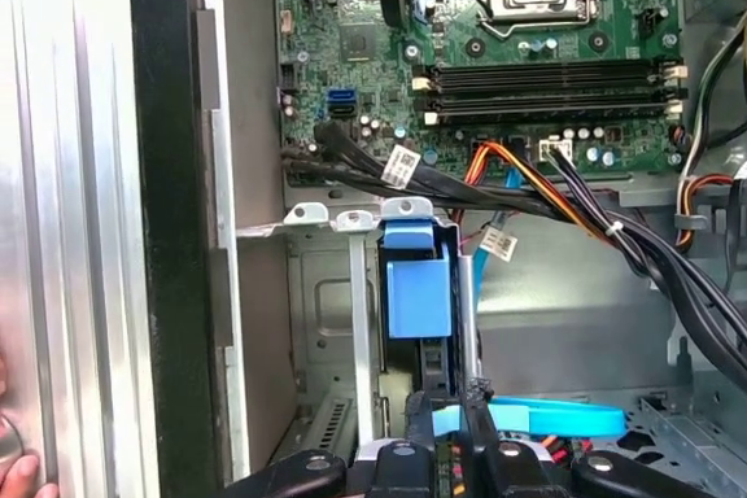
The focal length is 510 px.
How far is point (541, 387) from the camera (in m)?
0.334
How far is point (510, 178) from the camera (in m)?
0.278
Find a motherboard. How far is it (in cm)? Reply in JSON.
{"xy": [448, 23], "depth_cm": 31.2}
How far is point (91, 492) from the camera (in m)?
0.339
